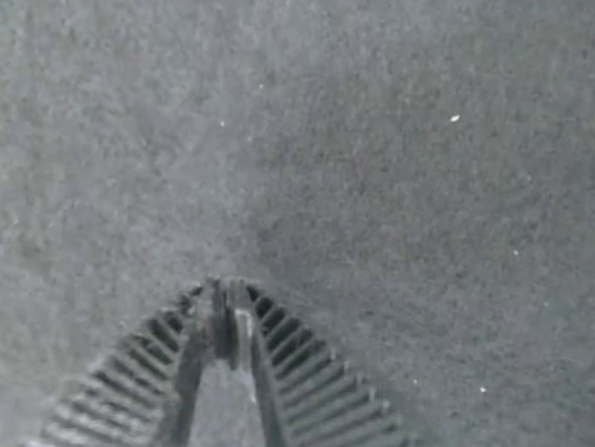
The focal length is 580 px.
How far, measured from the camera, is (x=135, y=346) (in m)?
0.10

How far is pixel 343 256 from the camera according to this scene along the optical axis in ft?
0.43

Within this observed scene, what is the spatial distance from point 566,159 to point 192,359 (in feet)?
0.28

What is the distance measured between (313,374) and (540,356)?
0.208 ft

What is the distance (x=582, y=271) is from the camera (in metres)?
0.13

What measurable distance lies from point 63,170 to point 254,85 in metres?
0.05

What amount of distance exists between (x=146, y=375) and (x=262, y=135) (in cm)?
5.8

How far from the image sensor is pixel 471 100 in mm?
125

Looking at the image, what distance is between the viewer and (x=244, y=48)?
12.5cm

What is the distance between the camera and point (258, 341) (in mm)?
107

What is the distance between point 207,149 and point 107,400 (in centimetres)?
6.0

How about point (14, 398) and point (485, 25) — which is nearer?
point (485, 25)

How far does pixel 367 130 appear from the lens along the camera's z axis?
127mm

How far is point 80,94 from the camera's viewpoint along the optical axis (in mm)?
128

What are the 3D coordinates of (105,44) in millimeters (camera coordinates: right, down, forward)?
(-42, -39, 126)

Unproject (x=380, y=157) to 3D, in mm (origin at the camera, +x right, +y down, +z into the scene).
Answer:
(18, -14, 128)

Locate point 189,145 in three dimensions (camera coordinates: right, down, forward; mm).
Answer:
(-24, -17, 129)

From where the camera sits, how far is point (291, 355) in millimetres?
104
